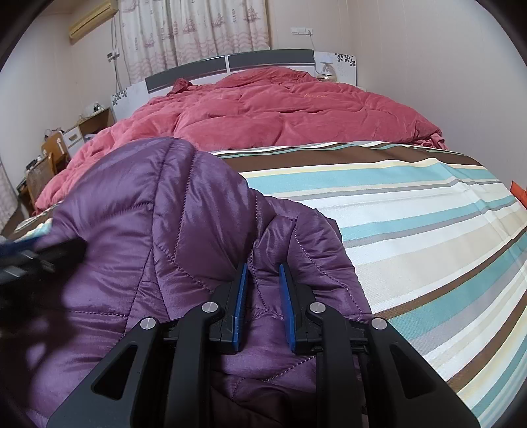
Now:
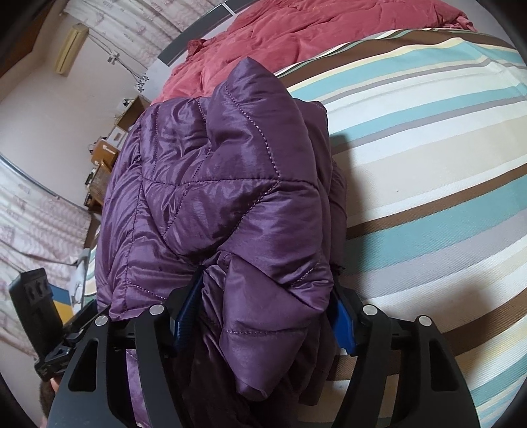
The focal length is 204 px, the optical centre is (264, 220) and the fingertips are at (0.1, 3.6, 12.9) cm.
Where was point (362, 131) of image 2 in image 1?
[348, 234]
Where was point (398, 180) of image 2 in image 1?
[378, 285]
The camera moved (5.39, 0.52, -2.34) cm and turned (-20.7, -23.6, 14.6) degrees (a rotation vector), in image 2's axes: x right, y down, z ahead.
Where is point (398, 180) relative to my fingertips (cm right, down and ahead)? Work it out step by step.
In image 1: (378, 285)
Lens distortion: large, but it mostly cancels out here
With the camera's turn undone = (378, 285) rotated by (20.7, 23.6, -14.6) degrees = (535, 163)
Parallax in x = 535 - 398 = 137 px
Pixels from centre = 535 - 264 = 271 px
Depth = (focal length * move right - pixels from centre * move ahead) / parallax = (204 * 5.39 - 271 * (-2.34)) / 137 = (1099.56 - (-634.14)) / 137 = 1733.7 / 137 = 12.7 cm
Right of the camera ~ 10.1 cm
Down from the camera ~ -2.9 cm
Offset = (right, down, depth) - fingertips = (10.1, -2.9, 12.7) - (0.1, 3.6, 12.9) = (10.0, -6.5, -0.2) cm
Would the fingertips close on that exact spot? no
